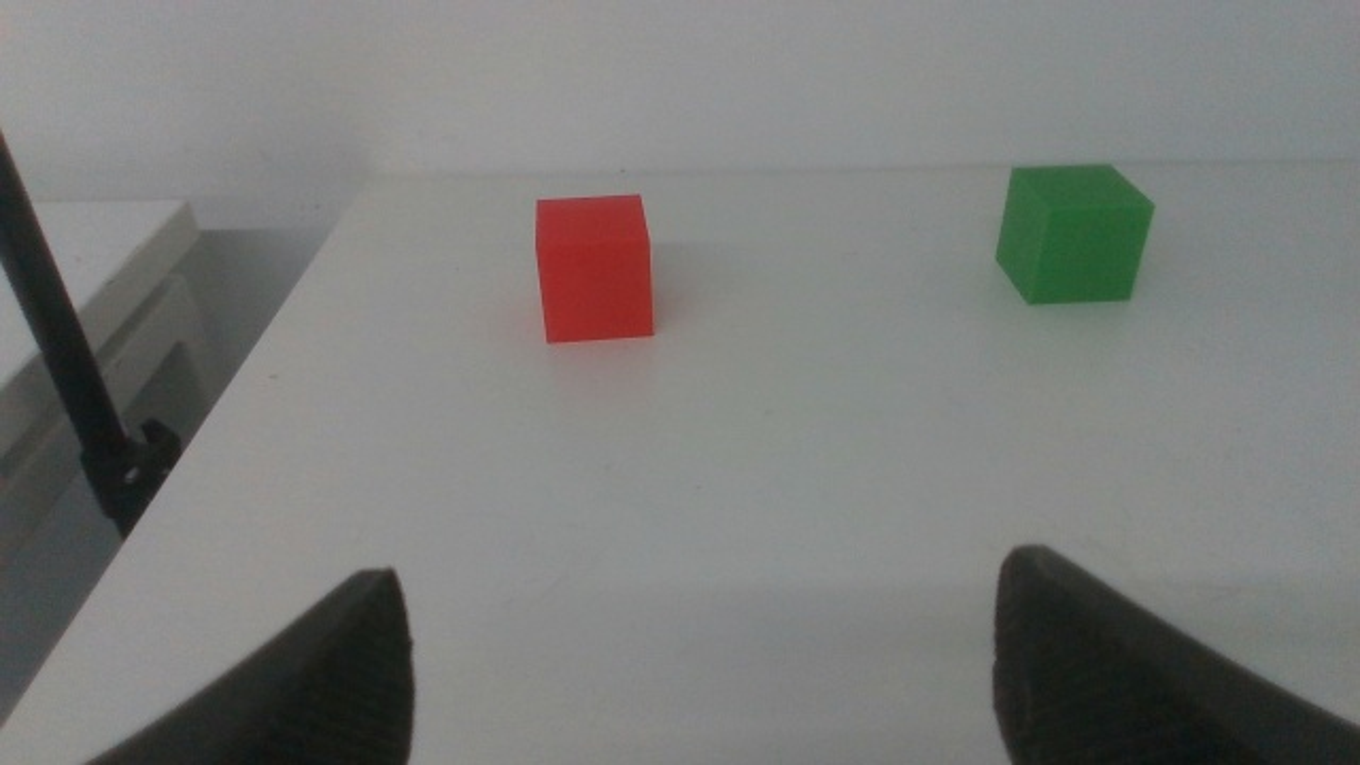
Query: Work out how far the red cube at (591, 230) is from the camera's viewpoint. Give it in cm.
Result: 44.0 cm
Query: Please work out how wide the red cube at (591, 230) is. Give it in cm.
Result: 5.0 cm
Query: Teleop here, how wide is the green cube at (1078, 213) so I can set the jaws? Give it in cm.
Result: 6.7 cm
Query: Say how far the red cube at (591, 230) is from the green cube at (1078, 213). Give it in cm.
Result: 22.4 cm
